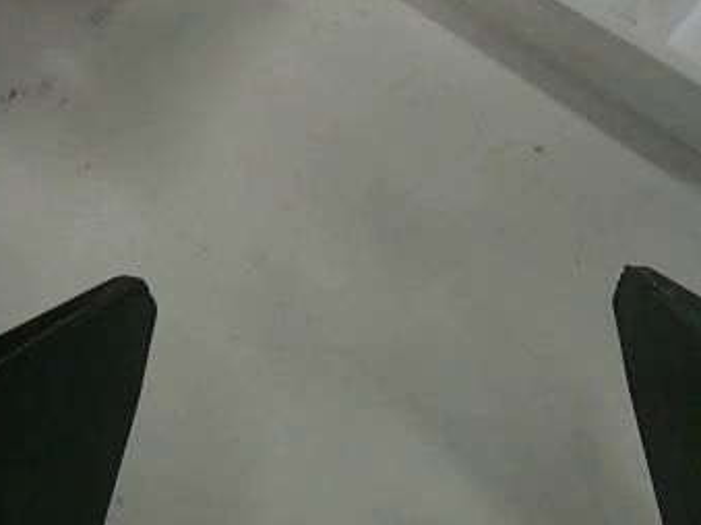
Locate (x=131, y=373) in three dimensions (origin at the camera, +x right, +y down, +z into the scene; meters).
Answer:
(-0.037, 0.018, 0.143)

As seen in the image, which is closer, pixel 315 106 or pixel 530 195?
pixel 530 195

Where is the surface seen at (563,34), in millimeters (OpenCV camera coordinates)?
(60, -64, 220)

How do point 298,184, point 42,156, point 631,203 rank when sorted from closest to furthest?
point 631,203 < point 298,184 < point 42,156

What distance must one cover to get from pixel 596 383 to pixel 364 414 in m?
0.07

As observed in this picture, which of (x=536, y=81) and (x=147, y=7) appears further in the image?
(x=147, y=7)

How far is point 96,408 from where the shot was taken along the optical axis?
129 mm

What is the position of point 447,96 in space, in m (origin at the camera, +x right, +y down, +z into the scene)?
(0.031, -0.053, 0.252)

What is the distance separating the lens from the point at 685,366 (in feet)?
0.36

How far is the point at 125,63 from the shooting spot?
30.6 cm

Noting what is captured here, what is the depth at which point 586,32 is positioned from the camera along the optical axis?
207 millimetres

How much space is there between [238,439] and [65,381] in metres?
0.14

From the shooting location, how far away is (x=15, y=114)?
1.048 ft

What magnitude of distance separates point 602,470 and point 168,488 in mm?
127

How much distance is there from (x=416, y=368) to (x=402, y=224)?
44 mm

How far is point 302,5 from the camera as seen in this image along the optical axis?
11.12 inches

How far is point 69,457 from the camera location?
0.12 meters

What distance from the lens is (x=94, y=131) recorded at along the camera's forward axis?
30.3cm

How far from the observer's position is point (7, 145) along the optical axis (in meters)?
0.32

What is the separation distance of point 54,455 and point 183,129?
0.619 feet

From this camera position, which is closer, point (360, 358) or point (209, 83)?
point (360, 358)

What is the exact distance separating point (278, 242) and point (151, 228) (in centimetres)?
4.9

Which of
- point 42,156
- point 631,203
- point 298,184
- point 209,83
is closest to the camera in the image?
point 631,203
